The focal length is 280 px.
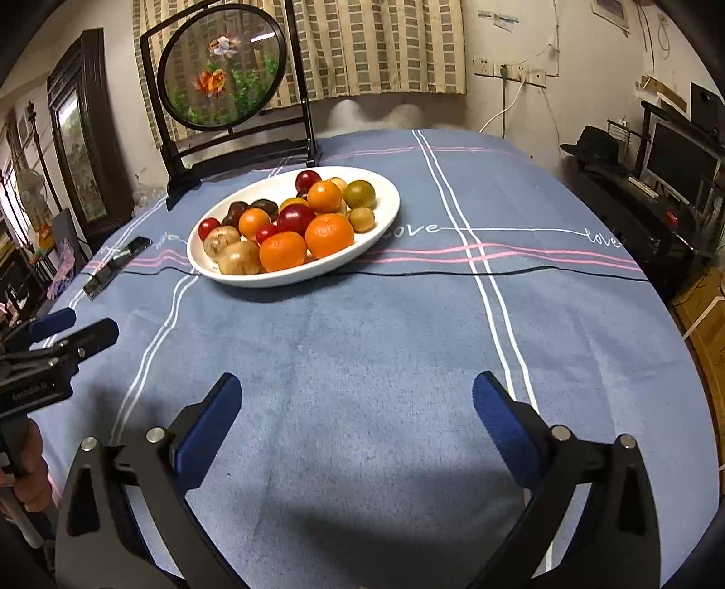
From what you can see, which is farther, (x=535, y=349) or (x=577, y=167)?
(x=577, y=167)

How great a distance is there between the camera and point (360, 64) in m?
0.76

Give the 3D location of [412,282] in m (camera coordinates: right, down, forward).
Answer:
(0.045, -0.012, 0.233)

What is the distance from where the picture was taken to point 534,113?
0.83m

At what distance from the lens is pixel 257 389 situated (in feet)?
0.58

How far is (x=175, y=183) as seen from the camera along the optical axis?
508 mm

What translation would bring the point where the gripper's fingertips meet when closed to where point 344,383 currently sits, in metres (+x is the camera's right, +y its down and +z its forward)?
(-0.011, 0.021, 0.046)

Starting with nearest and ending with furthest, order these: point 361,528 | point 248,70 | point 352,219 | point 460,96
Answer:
point 361,528
point 352,219
point 248,70
point 460,96

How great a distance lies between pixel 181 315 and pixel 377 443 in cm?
22.4

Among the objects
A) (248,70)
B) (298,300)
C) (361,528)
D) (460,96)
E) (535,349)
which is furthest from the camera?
(460,96)

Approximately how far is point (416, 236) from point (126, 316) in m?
0.35

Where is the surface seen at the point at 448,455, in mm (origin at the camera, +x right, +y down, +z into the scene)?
(50, 90, 133)

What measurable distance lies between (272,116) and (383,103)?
463 millimetres

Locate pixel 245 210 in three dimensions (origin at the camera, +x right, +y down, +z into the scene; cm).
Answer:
(-14.5, -10.9, 32.4)

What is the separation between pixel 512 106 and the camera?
2.746 ft

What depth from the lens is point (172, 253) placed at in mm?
317

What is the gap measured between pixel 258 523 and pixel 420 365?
0.14 meters

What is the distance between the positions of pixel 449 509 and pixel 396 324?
0.13 metres

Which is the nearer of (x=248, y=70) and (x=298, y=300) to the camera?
(x=298, y=300)

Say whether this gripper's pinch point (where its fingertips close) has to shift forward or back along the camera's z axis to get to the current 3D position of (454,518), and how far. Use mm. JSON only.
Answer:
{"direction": "back", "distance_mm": 25}

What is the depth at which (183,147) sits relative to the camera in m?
1.07

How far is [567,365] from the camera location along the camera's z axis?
15.4 cm

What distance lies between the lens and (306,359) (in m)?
0.19

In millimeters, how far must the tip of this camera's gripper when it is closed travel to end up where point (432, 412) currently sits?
61

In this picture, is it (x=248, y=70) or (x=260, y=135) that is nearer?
(x=248, y=70)

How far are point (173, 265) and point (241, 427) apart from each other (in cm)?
24.9

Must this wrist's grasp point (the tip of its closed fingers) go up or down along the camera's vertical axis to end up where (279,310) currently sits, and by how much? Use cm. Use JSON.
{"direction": "up", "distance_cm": 2.4}
